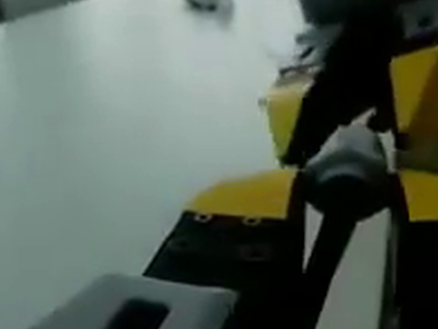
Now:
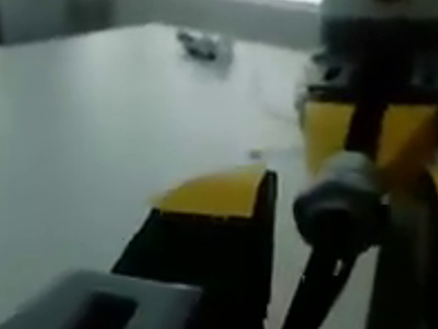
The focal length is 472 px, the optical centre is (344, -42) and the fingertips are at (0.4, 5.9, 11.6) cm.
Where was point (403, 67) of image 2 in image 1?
[393, 24]
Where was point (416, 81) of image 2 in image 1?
[411, 31]
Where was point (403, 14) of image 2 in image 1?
out of view
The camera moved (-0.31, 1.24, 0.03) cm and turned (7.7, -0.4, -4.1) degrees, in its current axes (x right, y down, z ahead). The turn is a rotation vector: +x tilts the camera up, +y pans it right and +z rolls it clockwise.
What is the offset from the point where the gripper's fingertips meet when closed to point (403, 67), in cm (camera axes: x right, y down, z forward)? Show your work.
Same point in image 1: (393, 24)
Lens distortion: too large to triangulate
Depth by eye ~ 25.0 cm
Right of the camera = (x - centre x) * depth / focal length = (403 - 344) * 25.0 / 472 = 3.1 cm
Down from the camera = (y - centre y) * depth / focal length = (67 - (-42)) * 25.0 / 472 = 5.8 cm
Offset = (right, down, depth) - fingertips = (3.1, 5.8, 25.0) - (0.4, 5.9, 11.6) = (2.7, -0.1, 13.4) cm
If I closed now, would that point be between the fingertips? no
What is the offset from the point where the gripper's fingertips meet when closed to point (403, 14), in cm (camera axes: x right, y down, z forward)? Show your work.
Same point in image 1: out of view, so can't triangulate
Depth by eye ~ 25.3 cm
Right of the camera = (x - centre x) * depth / focal length = (403 - 344) * 25.3 / 472 = 3.2 cm
Down from the camera = (y - centre y) * depth / focal length = (14 - (-42)) * 25.3 / 472 = 3.0 cm
Offset = (right, down, depth) - fingertips = (3.2, 3.0, 25.3) - (0.4, 5.9, 11.6) = (2.8, -2.9, 13.7) cm
If I closed now, would that point be between the fingertips? no
